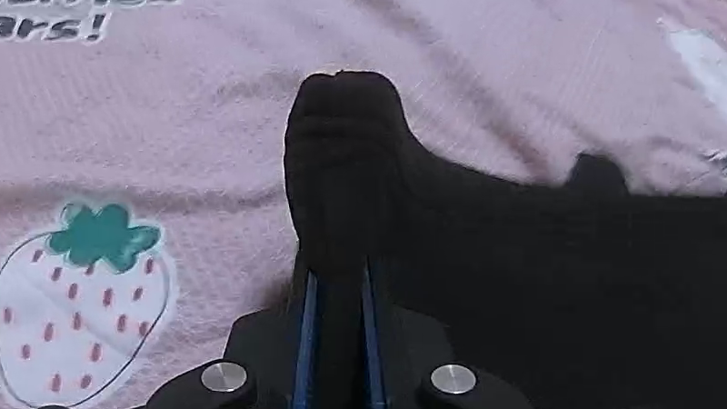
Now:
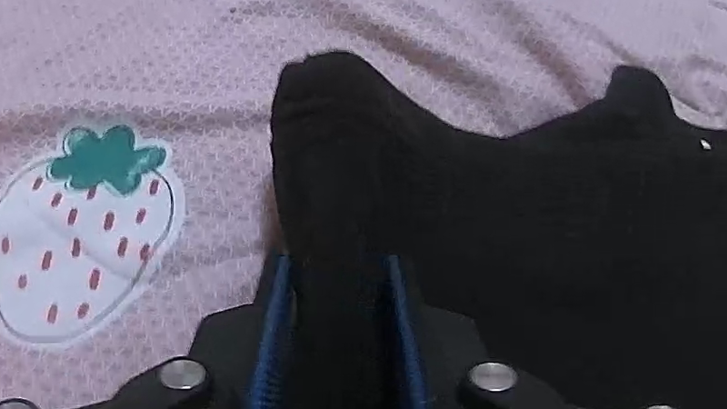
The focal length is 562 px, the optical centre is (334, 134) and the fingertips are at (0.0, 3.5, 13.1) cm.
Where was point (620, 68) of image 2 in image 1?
[583, 154]
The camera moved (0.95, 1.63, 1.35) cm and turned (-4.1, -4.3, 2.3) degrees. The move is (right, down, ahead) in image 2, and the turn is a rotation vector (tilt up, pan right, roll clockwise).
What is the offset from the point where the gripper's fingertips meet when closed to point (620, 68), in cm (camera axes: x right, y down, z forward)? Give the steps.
Match in image 1: (583, 154)
Lens distortion: too large to triangulate
Estimated depth ~ 22.2 cm
Right of the camera ~ 12.5 cm
Down from the camera ~ -2.9 cm
From the fingertips = (right, down, depth) - fingertips = (12.5, -2.9, 22.2) - (0.0, 3.5, 13.1) = (12.5, -6.4, 9.1) cm
Between the fingers? no
